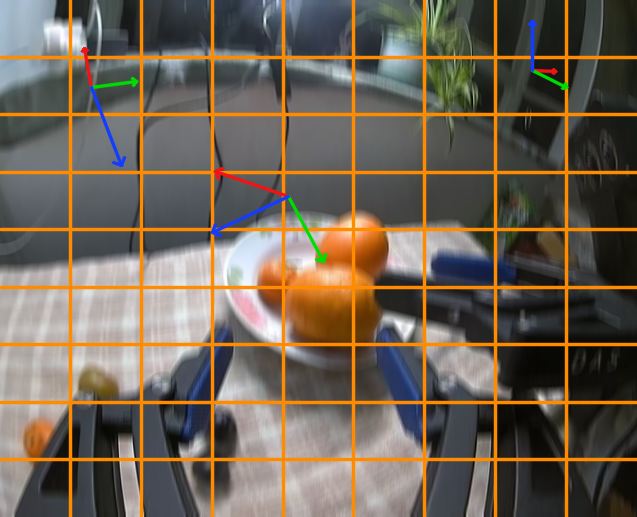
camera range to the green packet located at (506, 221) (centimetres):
68.8
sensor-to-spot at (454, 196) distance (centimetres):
62.6
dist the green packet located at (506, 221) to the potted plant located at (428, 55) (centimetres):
53.1
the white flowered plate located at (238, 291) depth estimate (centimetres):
21.8
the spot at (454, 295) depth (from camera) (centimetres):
9.9
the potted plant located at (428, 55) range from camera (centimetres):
38.6
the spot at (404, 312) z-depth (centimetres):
11.3
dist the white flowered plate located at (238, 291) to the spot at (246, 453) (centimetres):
12.6
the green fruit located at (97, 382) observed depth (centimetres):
12.9
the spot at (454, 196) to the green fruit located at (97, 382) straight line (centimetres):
73.3
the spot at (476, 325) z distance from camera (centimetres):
8.2
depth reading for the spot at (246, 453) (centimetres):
14.9
